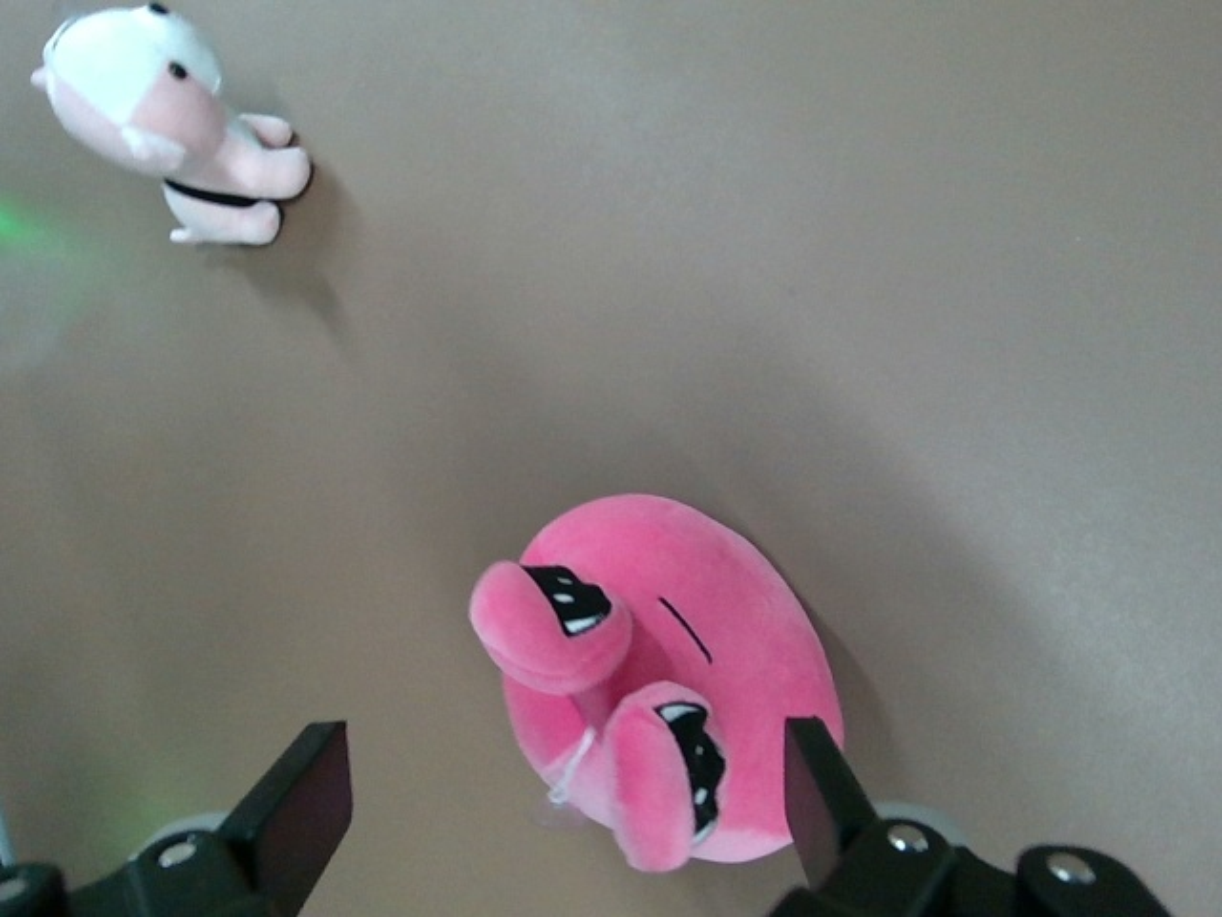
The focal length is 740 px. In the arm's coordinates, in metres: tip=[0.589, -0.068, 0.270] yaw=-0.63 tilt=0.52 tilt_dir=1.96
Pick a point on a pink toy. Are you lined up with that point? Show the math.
Pink toy: pixel (655, 650)
Spot straight below the gripper: (764, 651)
Gap right in the picture: about -0.031 m
Gap up in the picture: about 0.003 m
Picture right, in the arm's axes = (cos(yaw), sin(yaw)) = (cos(-0.63), sin(-0.63)) = (0.808, -0.589)
Picture up, in the arm's axes = (-sin(yaw), cos(yaw)) = (0.589, 0.808)
Move = gap right * picture right + gap up * picture up = -0.031 * (0.808, -0.589) + 0.003 * (0.589, 0.808) = (-0.023, 0.021) m
New position = tip + move = (0.589, -0.068) + (-0.023, 0.021) = (0.566, -0.047) m
Length of the move = sqrt((-0.023)^2 + 0.021^2) = 0.031 m
Lined up (within 0.02 m)? 0.031 >= 0.02, so no
